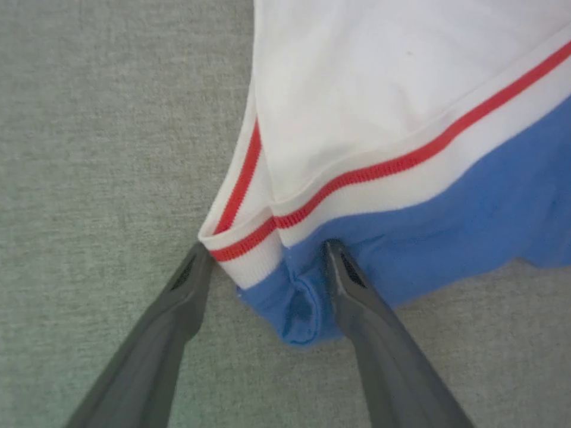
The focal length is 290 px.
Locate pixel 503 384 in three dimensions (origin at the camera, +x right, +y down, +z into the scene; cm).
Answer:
(8.6, 6.7, 11.5)

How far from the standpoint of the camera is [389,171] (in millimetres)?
101

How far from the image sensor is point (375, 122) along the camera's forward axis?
103 millimetres

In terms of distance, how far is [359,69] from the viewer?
106 mm

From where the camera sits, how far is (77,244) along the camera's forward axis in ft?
0.305

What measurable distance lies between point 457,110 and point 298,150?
2.42 inches

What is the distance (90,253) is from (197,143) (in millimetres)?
50

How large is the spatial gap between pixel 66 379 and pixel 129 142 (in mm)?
78

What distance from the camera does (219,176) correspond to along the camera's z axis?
10.0cm

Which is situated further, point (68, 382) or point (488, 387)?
point (488, 387)

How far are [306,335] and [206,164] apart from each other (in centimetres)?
6.6

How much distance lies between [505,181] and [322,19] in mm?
89

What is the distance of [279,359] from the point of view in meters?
0.100

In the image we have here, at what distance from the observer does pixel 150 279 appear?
0.311 feet

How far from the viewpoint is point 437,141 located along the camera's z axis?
0.103 meters

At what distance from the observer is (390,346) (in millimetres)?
65

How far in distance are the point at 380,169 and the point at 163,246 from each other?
77 mm

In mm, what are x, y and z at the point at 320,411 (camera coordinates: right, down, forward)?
(12, 68, 102)

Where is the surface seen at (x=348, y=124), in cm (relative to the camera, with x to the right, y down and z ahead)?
(2.2, -3.1, 10.2)

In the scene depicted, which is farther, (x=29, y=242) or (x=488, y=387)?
(x=488, y=387)
